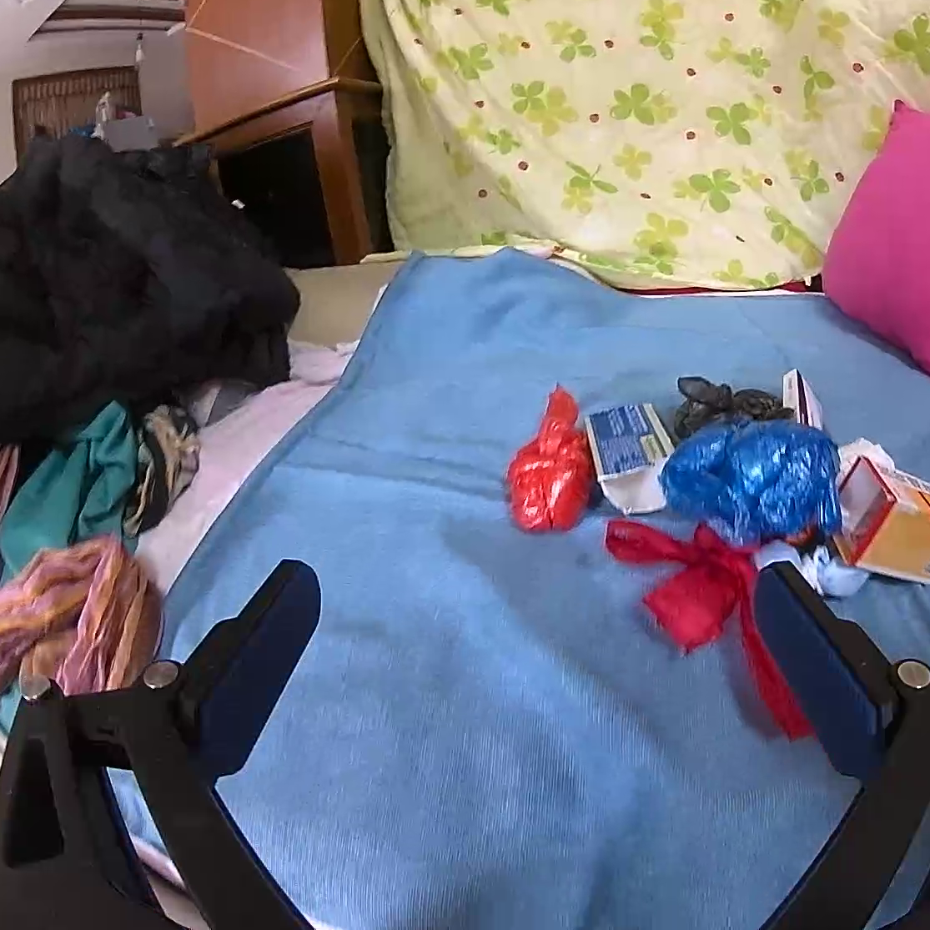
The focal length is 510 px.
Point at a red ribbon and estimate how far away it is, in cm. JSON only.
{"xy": [701, 587], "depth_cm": 24.5}
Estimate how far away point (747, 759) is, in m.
0.185
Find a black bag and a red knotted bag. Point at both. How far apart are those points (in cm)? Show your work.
Black bag: at (726, 402), depth ≈ 35.2 cm
Red knotted bag: at (549, 475), depth ≈ 34.5 cm
Difference across the image ≈ 13.8 cm
Depth difference = 35.2 − 34.5 = 0.7 cm
Straight-line distance = √(difference across the image² + depth difference²) = √(13.8² + 0.7²) = 13.8 cm
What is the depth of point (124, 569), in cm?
27.6
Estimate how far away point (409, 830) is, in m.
0.179
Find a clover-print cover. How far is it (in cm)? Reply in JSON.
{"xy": [685, 79], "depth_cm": 84.2}
